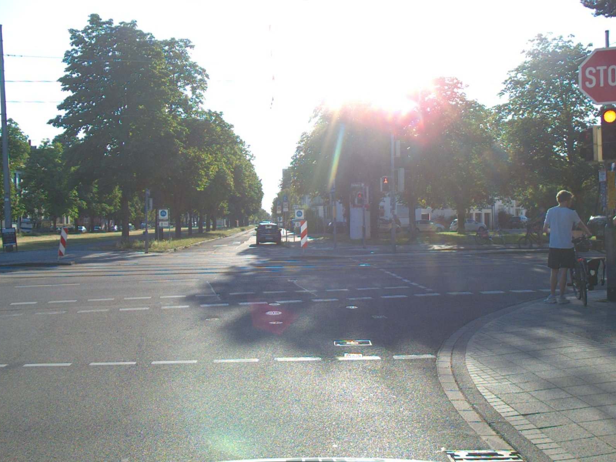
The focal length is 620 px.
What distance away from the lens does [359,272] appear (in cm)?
1702

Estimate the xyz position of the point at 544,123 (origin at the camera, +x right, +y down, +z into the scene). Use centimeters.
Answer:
(1387, -606, 3662)

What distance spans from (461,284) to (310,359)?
7738mm

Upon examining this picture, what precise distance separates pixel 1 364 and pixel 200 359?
220cm

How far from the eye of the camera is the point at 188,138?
4649 centimetres

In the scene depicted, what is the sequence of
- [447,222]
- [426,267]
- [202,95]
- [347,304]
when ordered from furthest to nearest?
[447,222] → [202,95] → [426,267] → [347,304]

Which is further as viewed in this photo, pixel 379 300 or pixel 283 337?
pixel 379 300

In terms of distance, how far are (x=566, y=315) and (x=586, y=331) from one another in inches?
53.5

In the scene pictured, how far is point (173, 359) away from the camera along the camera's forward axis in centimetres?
712

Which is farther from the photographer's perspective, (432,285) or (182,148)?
(182,148)

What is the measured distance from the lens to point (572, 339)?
749cm

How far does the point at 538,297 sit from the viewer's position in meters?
12.1

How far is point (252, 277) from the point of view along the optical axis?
52.5 ft

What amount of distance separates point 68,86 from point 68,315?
29579 millimetres

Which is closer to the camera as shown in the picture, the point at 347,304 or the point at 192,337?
the point at 192,337

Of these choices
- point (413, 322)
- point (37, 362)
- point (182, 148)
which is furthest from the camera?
point (182, 148)

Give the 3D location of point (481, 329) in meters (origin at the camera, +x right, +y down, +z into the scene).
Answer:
(2.44, 1.33, 8.80)

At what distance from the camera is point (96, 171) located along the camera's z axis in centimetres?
3565

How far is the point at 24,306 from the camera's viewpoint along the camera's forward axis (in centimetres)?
1179

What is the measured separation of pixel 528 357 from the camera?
6.86 meters

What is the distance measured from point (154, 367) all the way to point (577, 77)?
8.20 m

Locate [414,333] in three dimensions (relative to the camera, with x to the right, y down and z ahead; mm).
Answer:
(1473, 1361, 8647)

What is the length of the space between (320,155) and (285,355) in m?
39.4
